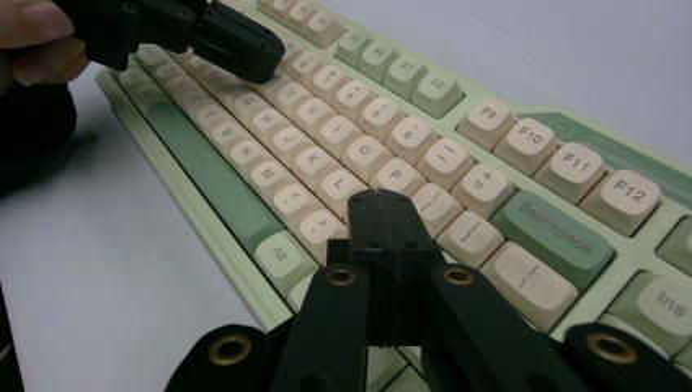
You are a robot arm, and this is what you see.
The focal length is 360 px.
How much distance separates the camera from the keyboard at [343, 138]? 161 mm
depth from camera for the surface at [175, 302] 163 mm
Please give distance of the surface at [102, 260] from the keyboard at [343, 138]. 140 mm
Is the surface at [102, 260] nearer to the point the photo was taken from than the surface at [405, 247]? no
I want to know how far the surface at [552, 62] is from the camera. 212 mm
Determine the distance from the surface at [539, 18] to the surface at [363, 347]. 265 mm
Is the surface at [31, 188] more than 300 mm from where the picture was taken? no
